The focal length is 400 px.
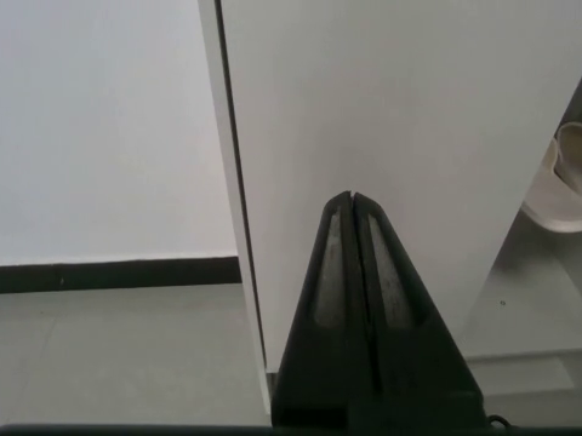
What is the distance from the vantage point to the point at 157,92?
60.2 centimetres

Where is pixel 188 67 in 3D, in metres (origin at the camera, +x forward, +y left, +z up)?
(0.577, 0.145, 0.214)

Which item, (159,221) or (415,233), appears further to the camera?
(159,221)

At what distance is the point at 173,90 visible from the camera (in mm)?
600

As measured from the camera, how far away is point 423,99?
0.287 metres

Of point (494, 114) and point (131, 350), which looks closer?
point (494, 114)

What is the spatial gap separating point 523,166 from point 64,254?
2.664 feet

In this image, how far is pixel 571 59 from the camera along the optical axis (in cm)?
27.1

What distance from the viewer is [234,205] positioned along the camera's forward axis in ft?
1.073

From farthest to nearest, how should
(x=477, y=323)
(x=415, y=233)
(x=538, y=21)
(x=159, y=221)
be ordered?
(x=159, y=221) → (x=477, y=323) → (x=415, y=233) → (x=538, y=21)

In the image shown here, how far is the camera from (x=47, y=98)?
61.0cm

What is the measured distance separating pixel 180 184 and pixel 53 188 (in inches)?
8.44

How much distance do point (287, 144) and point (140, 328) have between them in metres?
0.633

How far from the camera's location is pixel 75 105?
2.022 ft

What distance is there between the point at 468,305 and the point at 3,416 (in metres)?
0.752

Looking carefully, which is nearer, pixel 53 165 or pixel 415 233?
pixel 415 233

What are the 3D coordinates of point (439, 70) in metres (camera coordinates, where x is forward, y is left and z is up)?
(0.274, -0.105, 0.104)

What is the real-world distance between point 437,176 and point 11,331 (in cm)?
85.6

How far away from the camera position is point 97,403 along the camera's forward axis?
695 millimetres

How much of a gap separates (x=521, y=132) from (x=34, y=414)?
81.6 cm

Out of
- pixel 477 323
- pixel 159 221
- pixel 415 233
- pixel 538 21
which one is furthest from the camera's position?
pixel 159 221

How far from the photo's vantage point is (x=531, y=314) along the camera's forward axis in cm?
62.1

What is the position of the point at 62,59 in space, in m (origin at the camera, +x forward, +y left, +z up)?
(0.574, 0.315, 0.219)
